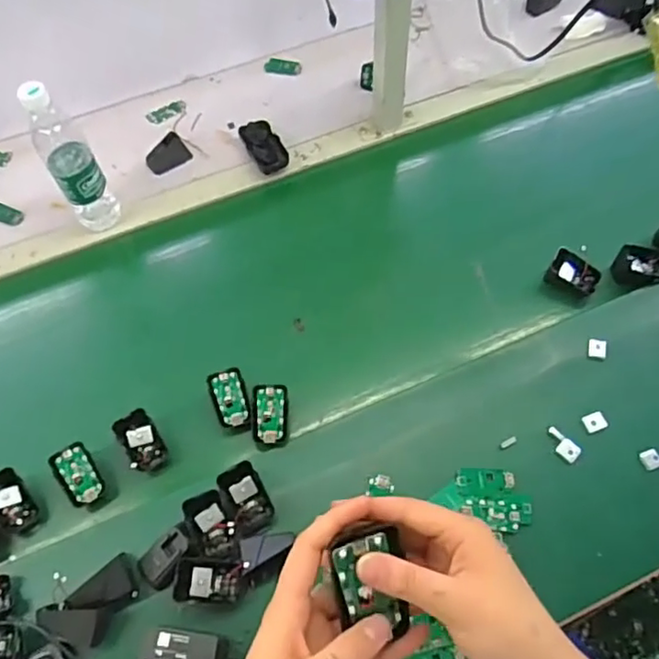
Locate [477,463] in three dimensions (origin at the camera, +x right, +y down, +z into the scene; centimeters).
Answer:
(17.6, 16.0, 71.0)

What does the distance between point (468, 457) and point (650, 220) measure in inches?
18.67

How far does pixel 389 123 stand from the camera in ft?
3.15

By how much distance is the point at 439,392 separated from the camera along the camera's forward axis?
75.3 centimetres

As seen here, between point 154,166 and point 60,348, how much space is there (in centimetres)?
33.6

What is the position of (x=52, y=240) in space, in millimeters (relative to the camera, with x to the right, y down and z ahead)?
(-413, -132, 887)

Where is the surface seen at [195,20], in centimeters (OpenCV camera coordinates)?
(-23.6, -54.2, 104.6)

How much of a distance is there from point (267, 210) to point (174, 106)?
0.31 metres

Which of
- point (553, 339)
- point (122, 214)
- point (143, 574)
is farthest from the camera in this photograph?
point (122, 214)

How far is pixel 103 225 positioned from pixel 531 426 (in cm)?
66.2

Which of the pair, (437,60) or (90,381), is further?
(437,60)

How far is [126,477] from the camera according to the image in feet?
2.35

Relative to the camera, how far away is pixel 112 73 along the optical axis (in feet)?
3.47

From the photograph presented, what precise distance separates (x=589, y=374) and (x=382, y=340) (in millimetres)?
267

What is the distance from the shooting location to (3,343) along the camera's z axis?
2.657 ft

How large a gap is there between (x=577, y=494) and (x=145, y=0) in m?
1.00

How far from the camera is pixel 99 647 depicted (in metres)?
0.61

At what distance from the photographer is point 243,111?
3.342 feet

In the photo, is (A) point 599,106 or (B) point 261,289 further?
(A) point 599,106

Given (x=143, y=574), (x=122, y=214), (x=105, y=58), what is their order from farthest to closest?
1. (x=105, y=58)
2. (x=122, y=214)
3. (x=143, y=574)

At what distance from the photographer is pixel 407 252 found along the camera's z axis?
2.844 ft

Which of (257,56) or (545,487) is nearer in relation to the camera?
(545,487)

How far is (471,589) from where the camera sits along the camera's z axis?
0.33 metres
